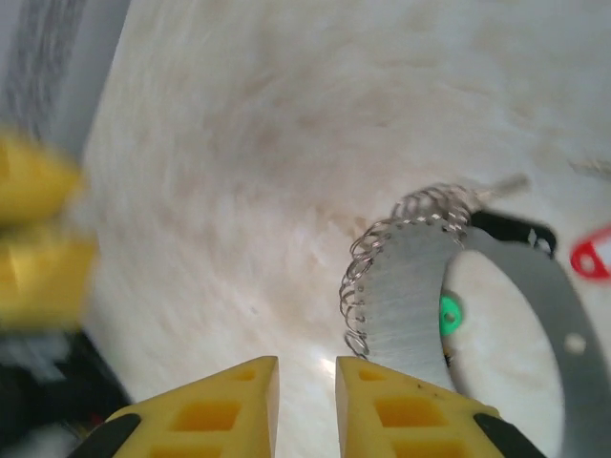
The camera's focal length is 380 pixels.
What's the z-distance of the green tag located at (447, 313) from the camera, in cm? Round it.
22 cm
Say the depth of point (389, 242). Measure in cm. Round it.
25 cm
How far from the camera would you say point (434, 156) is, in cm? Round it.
23 cm
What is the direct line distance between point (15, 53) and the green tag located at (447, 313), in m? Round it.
0.65 m
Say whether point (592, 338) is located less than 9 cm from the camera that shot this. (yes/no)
no
